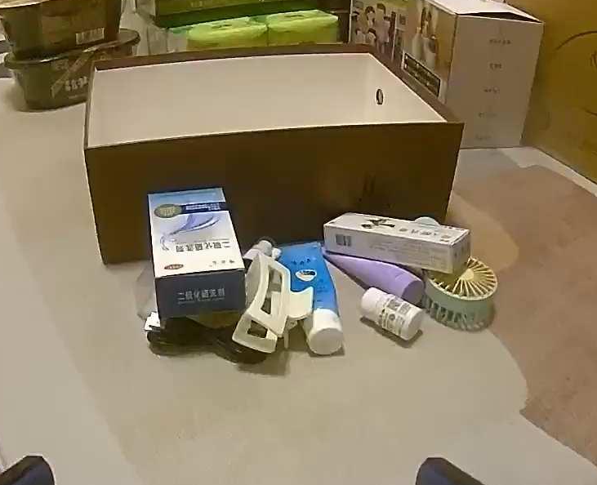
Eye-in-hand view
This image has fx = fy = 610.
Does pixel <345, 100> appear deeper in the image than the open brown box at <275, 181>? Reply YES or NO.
YES.
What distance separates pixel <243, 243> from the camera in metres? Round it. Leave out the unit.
0.56
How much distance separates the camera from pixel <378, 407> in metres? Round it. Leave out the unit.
0.42
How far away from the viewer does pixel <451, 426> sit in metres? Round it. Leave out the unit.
0.41
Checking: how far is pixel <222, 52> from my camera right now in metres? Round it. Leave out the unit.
0.70
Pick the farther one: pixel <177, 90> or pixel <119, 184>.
pixel <177, 90>
